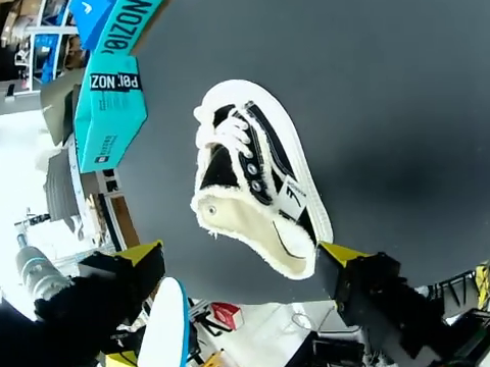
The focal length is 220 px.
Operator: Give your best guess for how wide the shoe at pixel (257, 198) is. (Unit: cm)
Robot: 13.9 cm
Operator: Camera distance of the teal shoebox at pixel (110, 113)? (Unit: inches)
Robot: 16.6 in
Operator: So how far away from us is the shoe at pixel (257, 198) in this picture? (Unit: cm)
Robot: 19.8 cm
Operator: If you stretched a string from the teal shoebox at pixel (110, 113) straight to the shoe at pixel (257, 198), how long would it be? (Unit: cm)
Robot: 40.7 cm
